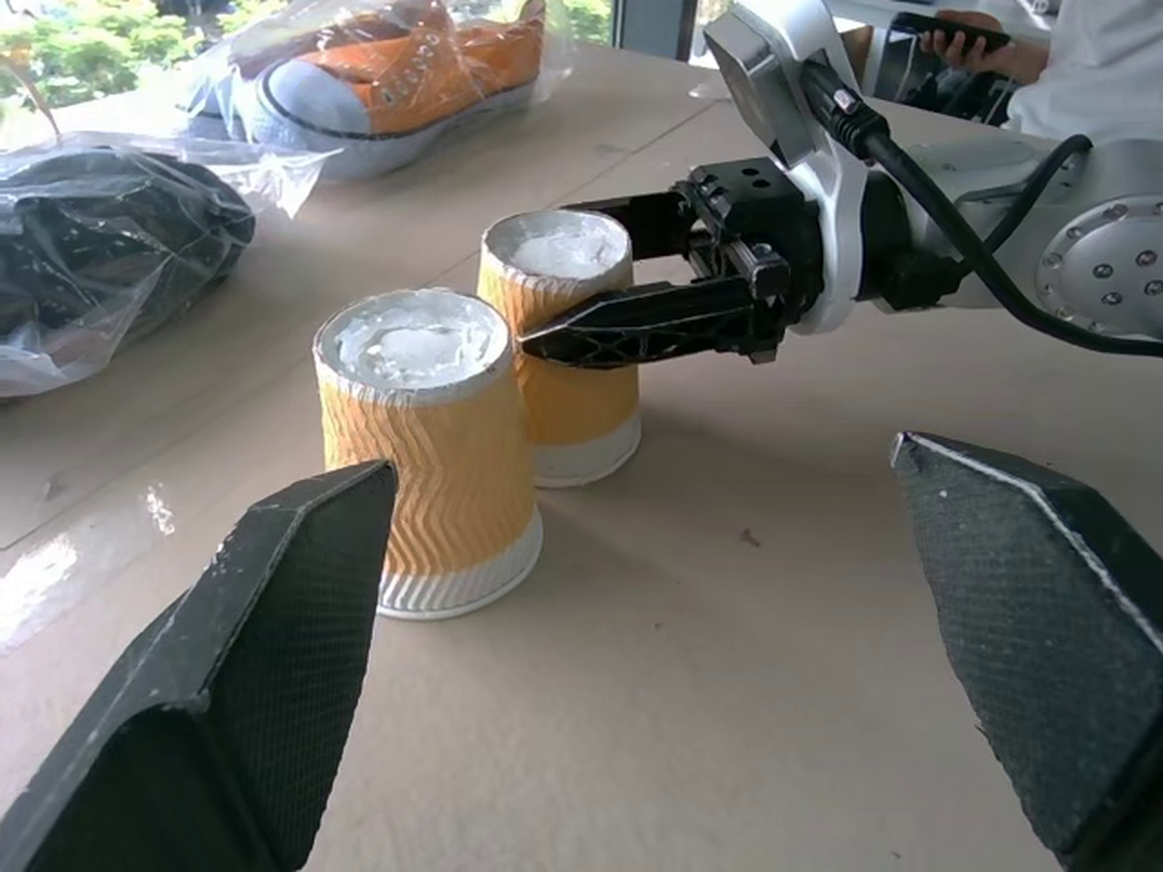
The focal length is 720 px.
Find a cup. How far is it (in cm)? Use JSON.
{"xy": [413, 364], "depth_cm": 19.6}
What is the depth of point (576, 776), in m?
0.19
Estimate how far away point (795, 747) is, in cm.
20.0
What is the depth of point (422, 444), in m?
0.20
